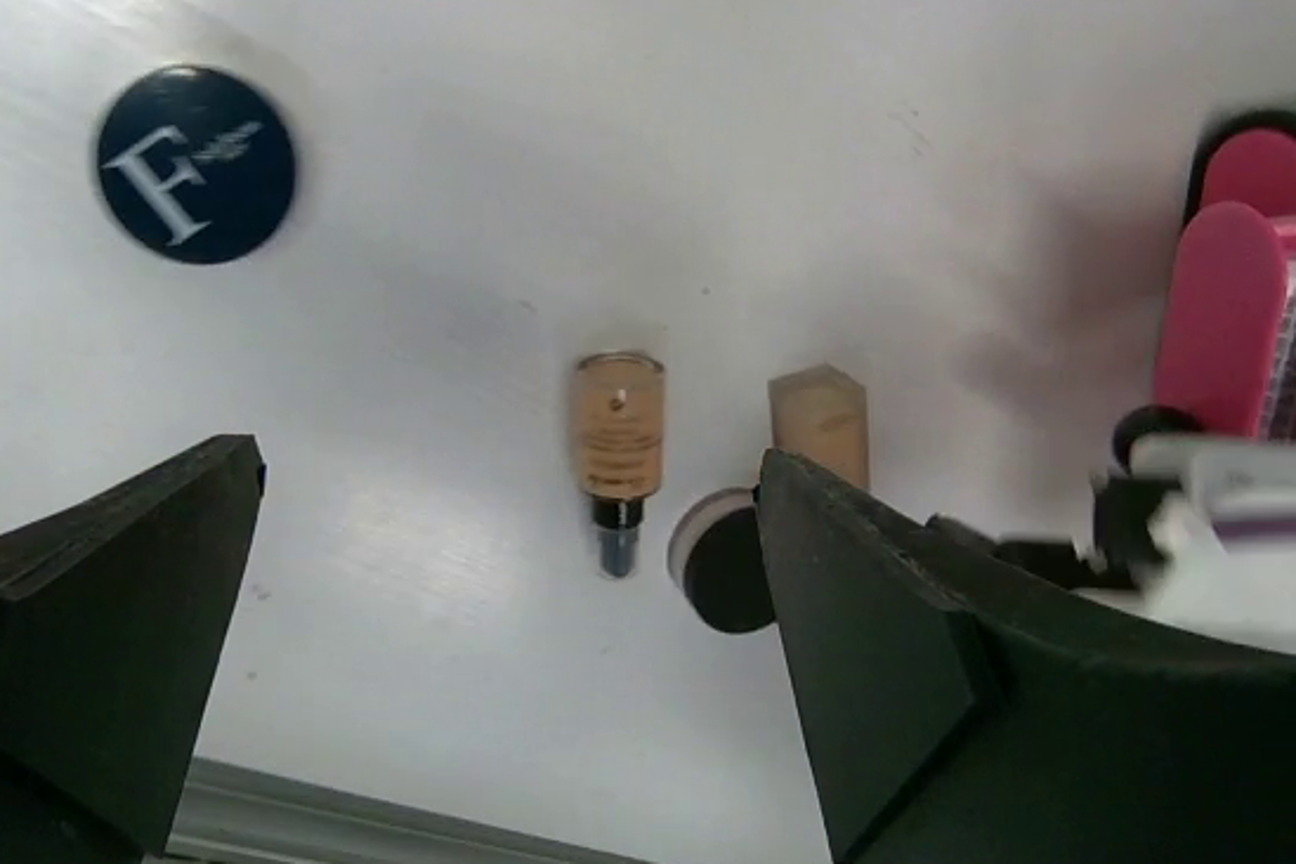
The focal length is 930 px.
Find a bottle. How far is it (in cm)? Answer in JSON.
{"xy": [617, 385], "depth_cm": 36.1}
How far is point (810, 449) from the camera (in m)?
0.41
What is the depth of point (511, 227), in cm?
35.9
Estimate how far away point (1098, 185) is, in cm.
43.9
